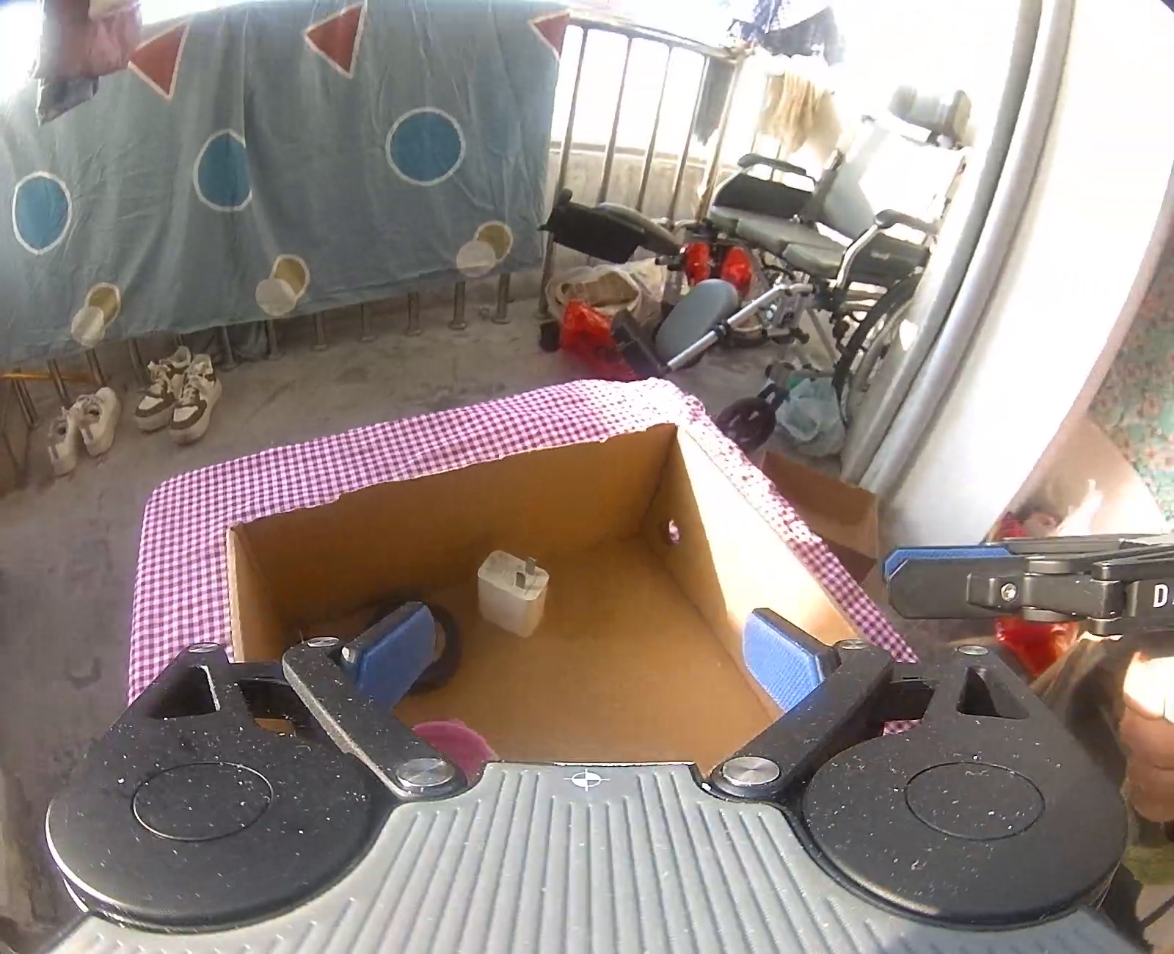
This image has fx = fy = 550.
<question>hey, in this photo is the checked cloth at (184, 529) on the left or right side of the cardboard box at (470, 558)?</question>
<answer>left</answer>
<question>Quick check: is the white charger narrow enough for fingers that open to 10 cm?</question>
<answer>yes</answer>
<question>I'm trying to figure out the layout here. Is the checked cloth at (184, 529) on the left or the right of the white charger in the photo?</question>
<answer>left</answer>
